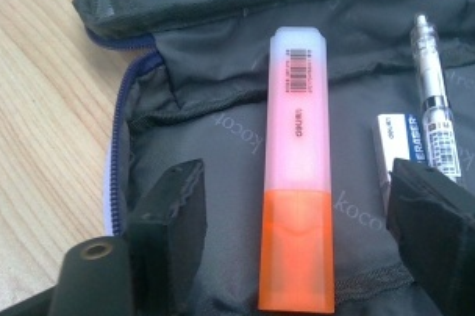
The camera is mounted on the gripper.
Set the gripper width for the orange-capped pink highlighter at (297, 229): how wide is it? 0.9 in
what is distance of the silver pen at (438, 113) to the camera 5.3 in
